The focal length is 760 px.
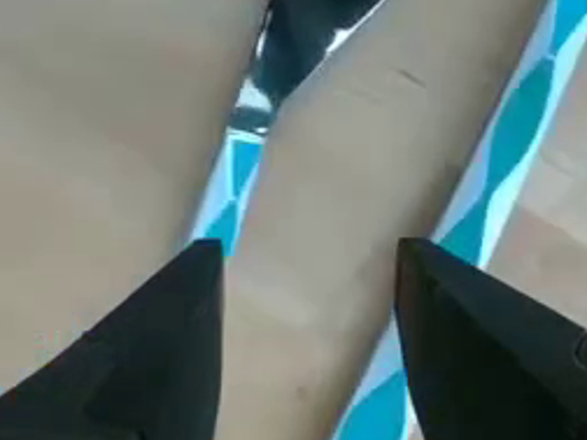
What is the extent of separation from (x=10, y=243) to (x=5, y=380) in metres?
0.034

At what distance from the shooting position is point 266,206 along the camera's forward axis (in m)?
0.134

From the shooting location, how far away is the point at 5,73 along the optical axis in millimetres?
125

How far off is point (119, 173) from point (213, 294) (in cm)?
5.2

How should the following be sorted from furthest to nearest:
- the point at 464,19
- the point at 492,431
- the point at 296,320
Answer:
the point at 296,320
the point at 464,19
the point at 492,431

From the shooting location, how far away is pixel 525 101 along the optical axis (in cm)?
12.1

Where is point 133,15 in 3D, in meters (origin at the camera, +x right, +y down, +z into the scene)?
(-0.026, -0.033, 0.119)

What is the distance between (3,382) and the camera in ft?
0.519

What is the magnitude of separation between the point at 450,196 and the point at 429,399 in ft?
0.149

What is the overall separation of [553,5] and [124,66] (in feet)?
0.224

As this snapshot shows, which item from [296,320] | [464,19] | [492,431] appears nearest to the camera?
[492,431]

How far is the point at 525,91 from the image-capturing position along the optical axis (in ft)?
0.394

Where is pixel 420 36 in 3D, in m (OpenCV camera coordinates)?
(0.020, -0.029, 0.118)

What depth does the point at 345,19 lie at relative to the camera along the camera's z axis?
117mm

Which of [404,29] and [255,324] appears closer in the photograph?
[404,29]

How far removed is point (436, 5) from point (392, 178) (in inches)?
1.19

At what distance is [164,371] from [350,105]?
2.69 inches

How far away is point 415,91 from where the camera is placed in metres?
0.123

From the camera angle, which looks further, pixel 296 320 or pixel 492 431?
pixel 296 320

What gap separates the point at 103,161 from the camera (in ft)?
0.433

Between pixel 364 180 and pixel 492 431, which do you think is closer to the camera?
pixel 492 431

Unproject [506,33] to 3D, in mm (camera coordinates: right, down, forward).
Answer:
(33, -29, 117)

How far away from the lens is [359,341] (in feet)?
0.486
